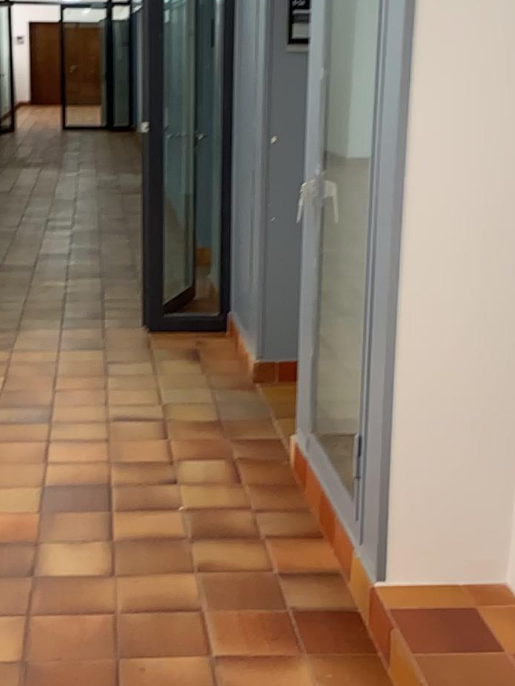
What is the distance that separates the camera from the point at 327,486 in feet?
13.4

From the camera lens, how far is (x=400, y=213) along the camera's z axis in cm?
317

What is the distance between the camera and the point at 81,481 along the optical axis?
4339 millimetres

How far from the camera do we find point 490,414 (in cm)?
332

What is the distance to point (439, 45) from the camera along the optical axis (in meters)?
3.07

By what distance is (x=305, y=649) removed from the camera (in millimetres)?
3232

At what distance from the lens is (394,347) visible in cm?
323

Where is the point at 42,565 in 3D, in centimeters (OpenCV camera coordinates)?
(-67, 69, 366)

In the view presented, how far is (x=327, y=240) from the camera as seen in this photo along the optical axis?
148 inches

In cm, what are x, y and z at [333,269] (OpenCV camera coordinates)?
(23, -23, 371)

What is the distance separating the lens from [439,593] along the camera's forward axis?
11.1 feet
